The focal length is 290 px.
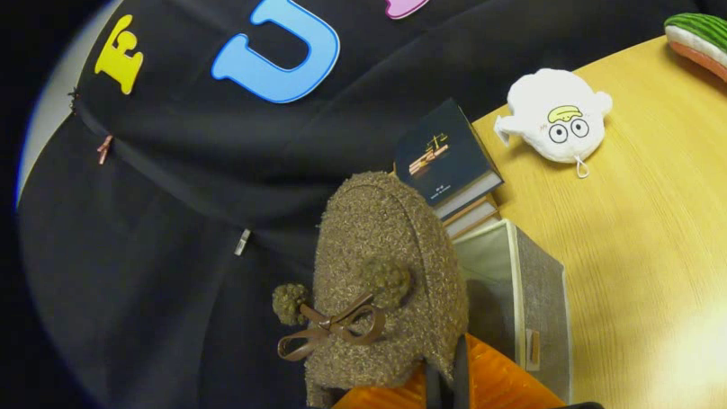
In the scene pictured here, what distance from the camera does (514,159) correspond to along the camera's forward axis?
0.485 meters

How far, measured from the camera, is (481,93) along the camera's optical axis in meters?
0.667

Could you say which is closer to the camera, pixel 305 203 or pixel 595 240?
pixel 595 240

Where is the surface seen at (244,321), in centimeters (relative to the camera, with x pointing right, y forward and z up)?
(-46.4, 93.8, -45.8)

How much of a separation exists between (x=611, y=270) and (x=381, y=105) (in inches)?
26.60

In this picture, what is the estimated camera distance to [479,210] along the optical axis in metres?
0.414

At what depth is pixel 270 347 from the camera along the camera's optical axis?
3.010ft

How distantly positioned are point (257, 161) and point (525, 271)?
89.0 cm

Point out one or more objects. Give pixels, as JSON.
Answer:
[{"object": "fuzzy brown shoe", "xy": [383, 280]}]

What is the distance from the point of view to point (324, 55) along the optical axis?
2.116 feet

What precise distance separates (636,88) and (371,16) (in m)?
0.588

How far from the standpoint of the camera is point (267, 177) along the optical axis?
97.4 cm

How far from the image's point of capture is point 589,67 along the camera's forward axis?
1.464ft

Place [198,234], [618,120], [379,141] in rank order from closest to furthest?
[618,120], [379,141], [198,234]

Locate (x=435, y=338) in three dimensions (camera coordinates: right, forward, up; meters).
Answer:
(0.025, 0.103, -0.061)

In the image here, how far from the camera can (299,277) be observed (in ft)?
3.697

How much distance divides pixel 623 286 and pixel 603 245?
72 mm

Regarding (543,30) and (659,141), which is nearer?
(659,141)
